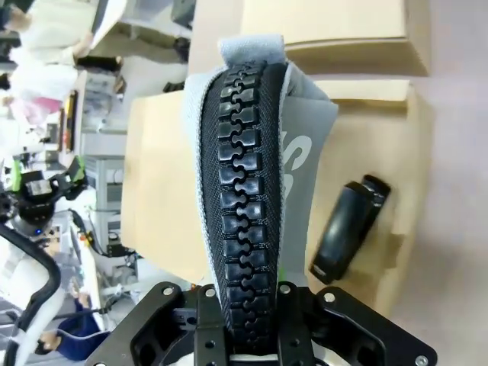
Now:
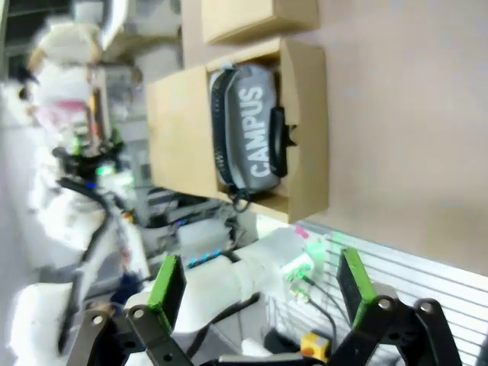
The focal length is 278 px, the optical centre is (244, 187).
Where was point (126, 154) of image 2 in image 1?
[92, 170]
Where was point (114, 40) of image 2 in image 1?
[104, 38]
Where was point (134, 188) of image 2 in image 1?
[96, 211]
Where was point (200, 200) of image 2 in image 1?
hidden
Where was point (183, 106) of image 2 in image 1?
[183, 144]
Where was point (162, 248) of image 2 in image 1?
[116, 280]
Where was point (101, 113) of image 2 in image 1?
[74, 120]
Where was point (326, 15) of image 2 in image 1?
[444, 60]
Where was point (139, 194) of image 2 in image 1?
[101, 218]
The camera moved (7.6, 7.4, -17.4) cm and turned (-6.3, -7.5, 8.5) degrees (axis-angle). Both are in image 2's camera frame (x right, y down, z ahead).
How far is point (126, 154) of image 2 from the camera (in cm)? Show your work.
Same point in image 1: (92, 170)
Lens distortion: too large to triangulate
Depth ~ 196.1 cm
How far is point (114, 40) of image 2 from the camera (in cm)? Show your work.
Same point in image 1: (104, 38)
Lens distortion: too large to triangulate
Depth ~ 141.0 cm
